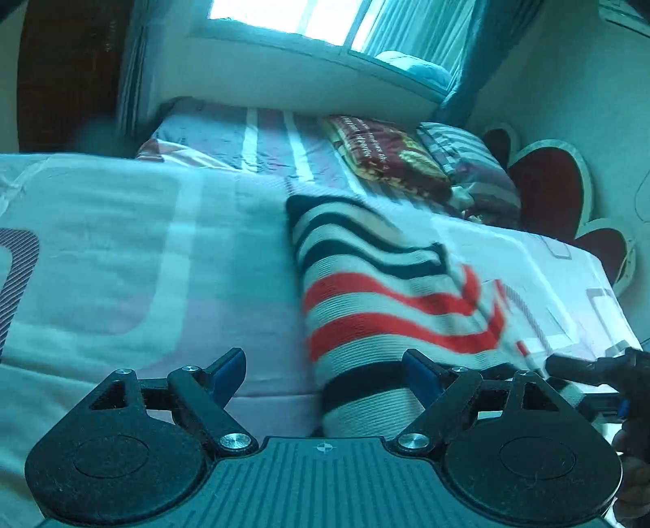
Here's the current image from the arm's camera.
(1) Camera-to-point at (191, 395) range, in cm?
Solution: Looks like 8.2 cm.
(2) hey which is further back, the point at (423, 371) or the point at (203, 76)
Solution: The farther one is the point at (203, 76).
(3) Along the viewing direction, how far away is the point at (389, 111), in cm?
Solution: I'd estimate 167.6 cm.
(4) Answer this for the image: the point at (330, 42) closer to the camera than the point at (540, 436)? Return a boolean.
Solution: False
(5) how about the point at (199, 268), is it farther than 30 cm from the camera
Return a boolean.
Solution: False
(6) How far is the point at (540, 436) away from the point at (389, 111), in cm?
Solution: roughly 200.4 cm
